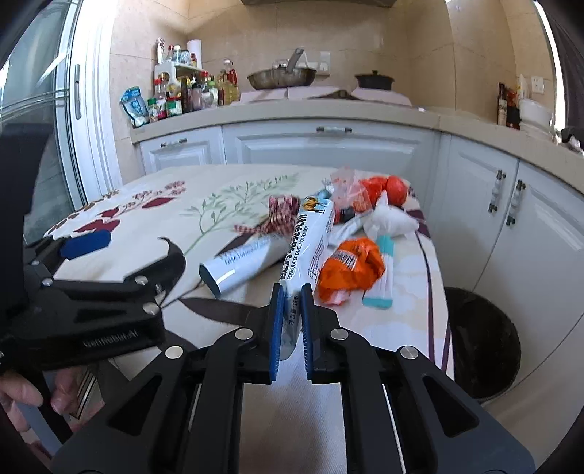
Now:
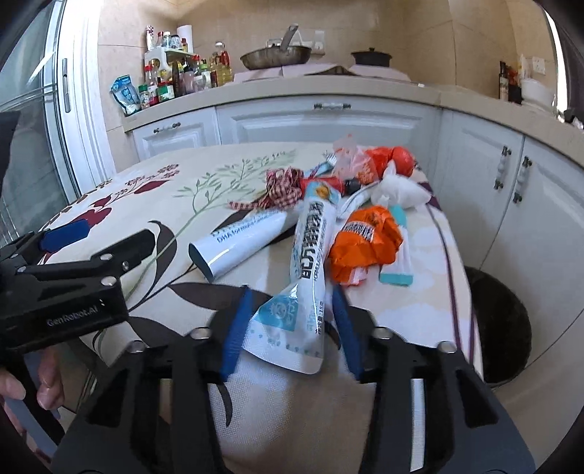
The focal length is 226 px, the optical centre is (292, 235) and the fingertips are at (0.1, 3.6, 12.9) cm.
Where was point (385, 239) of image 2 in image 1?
[366, 267]
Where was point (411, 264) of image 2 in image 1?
[394, 289]
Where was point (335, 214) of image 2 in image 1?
[327, 241]
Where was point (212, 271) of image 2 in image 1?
[220, 289]
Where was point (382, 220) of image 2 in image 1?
[366, 251]
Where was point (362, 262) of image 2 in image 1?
[344, 286]
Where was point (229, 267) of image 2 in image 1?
[235, 286]
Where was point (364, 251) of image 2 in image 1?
[345, 277]
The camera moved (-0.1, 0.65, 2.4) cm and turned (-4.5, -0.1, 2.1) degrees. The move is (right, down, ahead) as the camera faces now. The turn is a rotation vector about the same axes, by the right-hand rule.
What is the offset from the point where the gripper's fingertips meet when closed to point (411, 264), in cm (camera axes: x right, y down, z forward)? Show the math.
Same point in image 1: (394, 289)
Lens distortion: too large to triangulate
Estimated depth ≈ 15.1 cm
Right of the camera ≈ 8.9 cm
Down from the camera ≈ 2.2 cm
Offset = (right, down, depth) - fingertips = (8.9, 2.2, 15.1) - (0.1, 3.6, 12.9) = (8.8, -1.4, 2.2) cm
Is that point where the fingertips would close? no
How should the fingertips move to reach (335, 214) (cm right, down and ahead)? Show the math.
Same point in image 1: (327, 241)
Lens distortion: small
With the camera's turn undone = (327, 241) rotated by (4.5, 0.1, -2.1) degrees = (327, 222)
Shift in x = 327 - 335 = -8 px, too small to triangulate
Estimated depth ≈ 16.3 cm
Right of the camera = (x - centre x) × depth / focal length = (335 - 292) × 16.3 / 226 = 3.1 cm
Down from the camera = (y - centre y) × depth / focal length = (214 - 235) × 16.3 / 226 = -1.5 cm
Offset = (right, down, depth) - fingertips = (3.1, -1.5, 16.3) - (0.1, 3.6, 12.9) = (3.0, -5.1, 3.4) cm
Is that point where the fingertips would close? no
